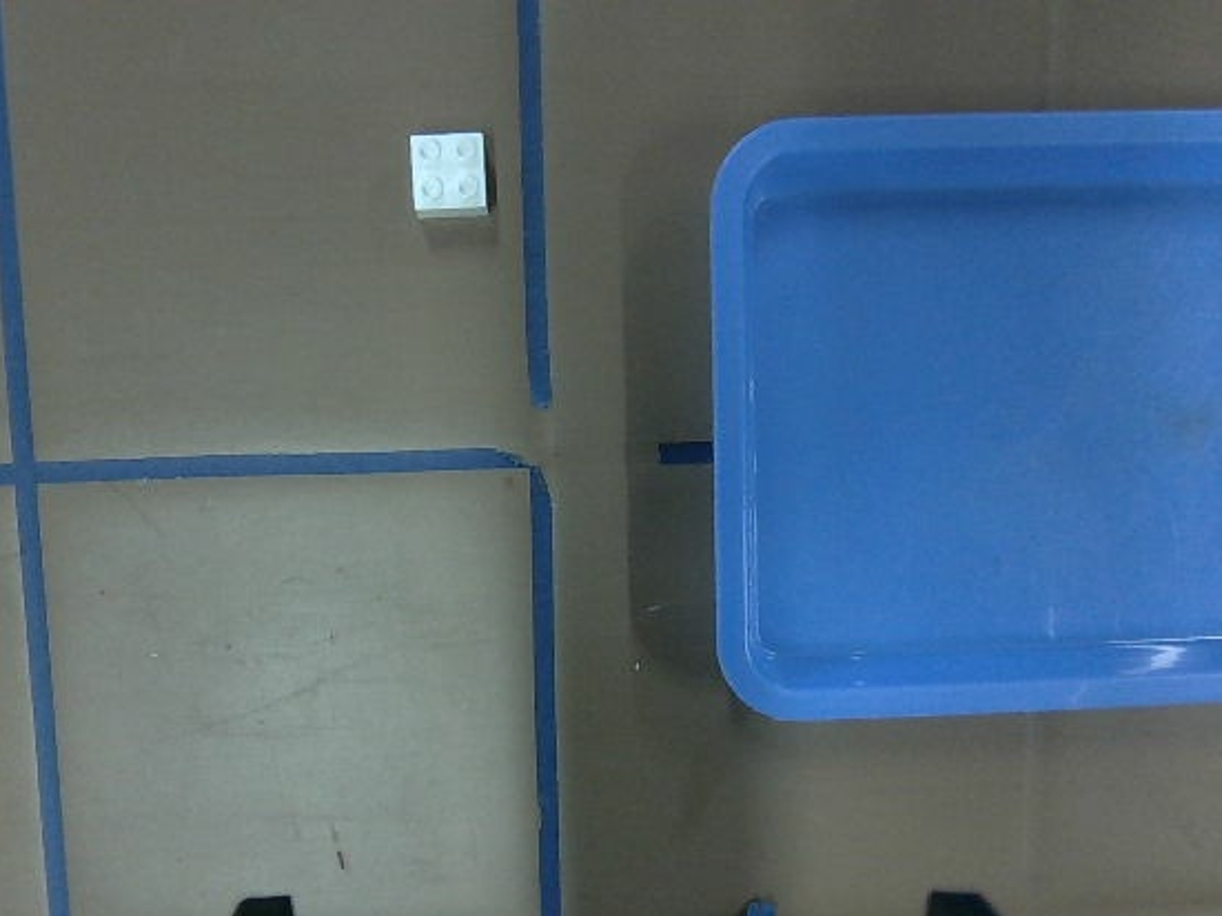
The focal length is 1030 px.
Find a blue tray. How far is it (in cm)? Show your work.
Location: (976, 311)
Edges: (974, 117), (983, 711)
Apparent span = √((983 - 974)² + (711 - 117)²) = 594 px
Actual span ≈ 26.4 cm
Depth = focal length · actual span / apparent span = 1030 · 26.4 / 594 = 45.8 cm
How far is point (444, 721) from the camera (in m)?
0.50
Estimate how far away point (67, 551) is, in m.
0.49
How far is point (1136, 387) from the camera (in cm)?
48.8
